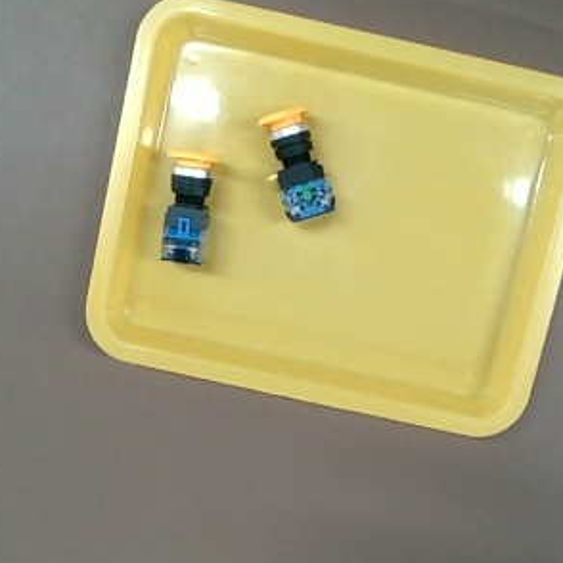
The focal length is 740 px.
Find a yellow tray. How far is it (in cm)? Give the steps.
Position in the image: (401, 305)
Opposite edges: (112, 167), (561, 265)
Size in the image = sqrt((561 - 112)^2 + (265 - 167)^2) = 460 px
Actual size: about 33.1 cm
Depth = focal length * actual size / size in the image = 740 * 33.1 / 460 = 53.2 cm
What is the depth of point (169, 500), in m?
0.59
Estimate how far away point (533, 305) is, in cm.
54.2
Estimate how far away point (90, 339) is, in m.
0.57
